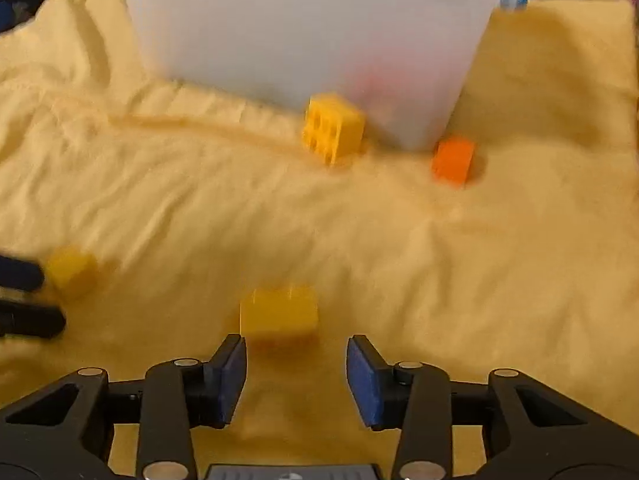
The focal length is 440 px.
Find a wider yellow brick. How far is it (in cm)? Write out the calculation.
Location: (278, 314)
Edges: (240, 317), (317, 310)
Apparent span = √((317 - 240)² + (317 - 310)²) = 77 px
Real span ≈ 3.1 cm
Distance from the camera = focal length · real span / apparent span = 440 · 3.1 / 77 = 17.7 cm
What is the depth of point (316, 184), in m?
0.247
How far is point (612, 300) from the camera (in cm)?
19.7
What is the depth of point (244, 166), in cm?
25.2
